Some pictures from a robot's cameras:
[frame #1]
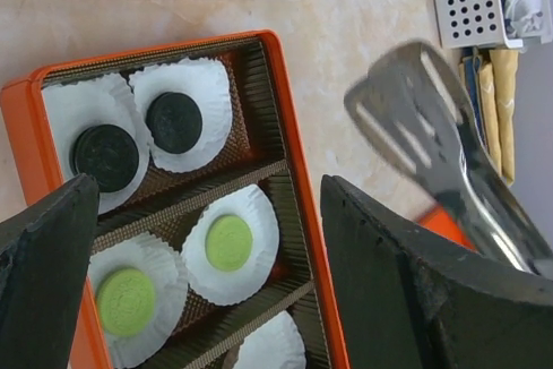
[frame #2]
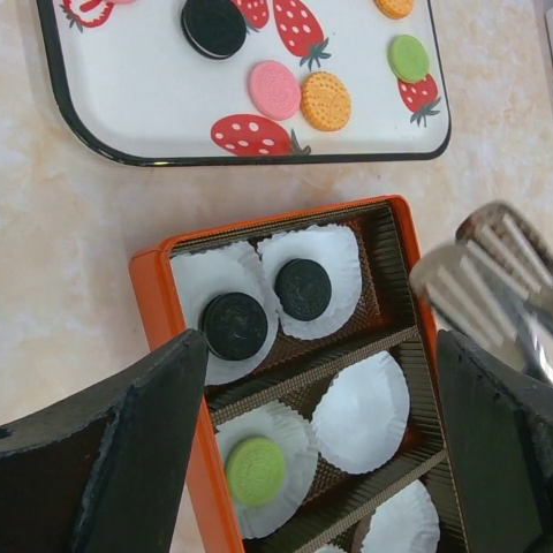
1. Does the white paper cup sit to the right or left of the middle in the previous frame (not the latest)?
Left.
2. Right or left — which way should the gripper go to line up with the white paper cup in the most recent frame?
Right.
